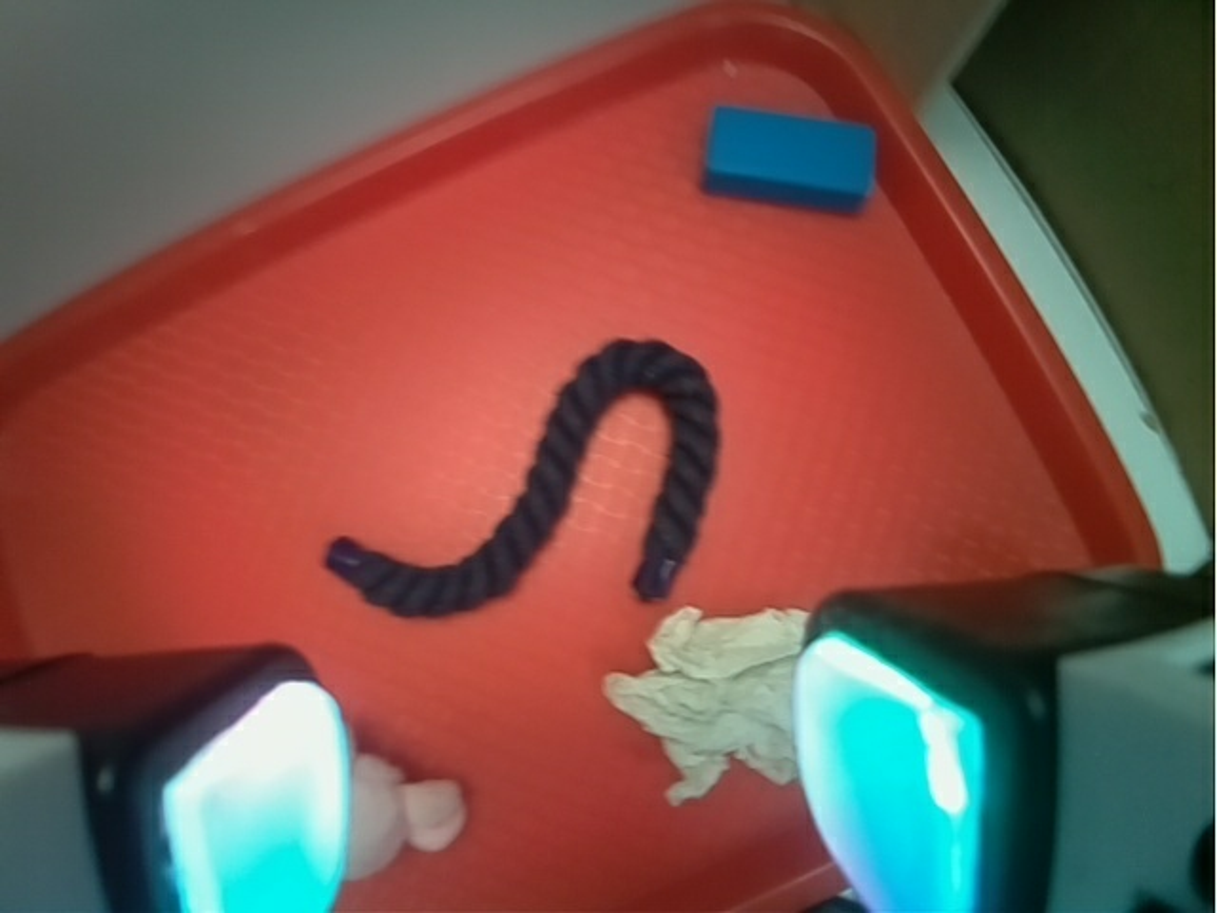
[INFO] the blue block at pixel 771,156 length: 6 centimeters
[INFO] range to the blue block at pixel 771,156: 22 centimeters
[INFO] the blue block at pixel 771,156 est. width: 3 centimeters
